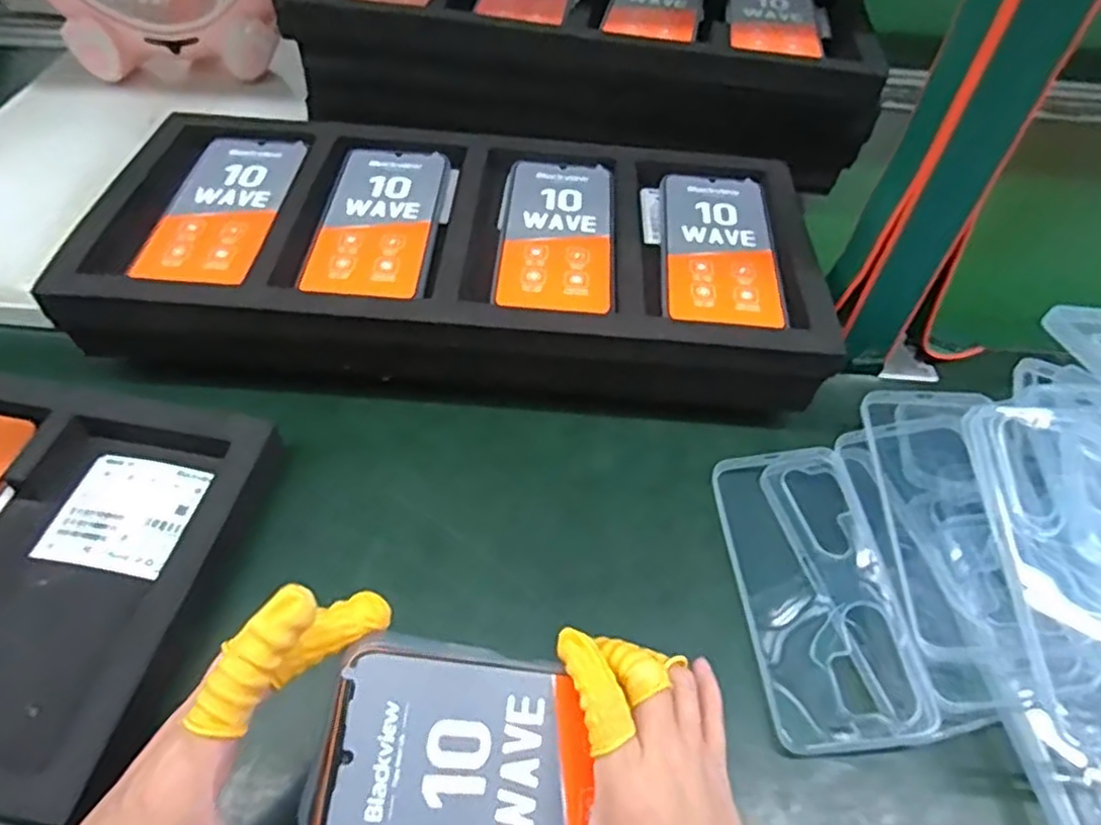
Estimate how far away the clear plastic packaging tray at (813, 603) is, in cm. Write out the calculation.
Opposite edges: (785, 451), (864, 750)
Real span ≈ 18.0 cm
Span in pixels = sqrt((864 - 785)^2 + (750 - 451)^2) = 309 px
Focal length ≈ 710 px
Distance from the camera = focal length * real span / span in pixels = 710 * 18.0 / 309 = 41.4 cm
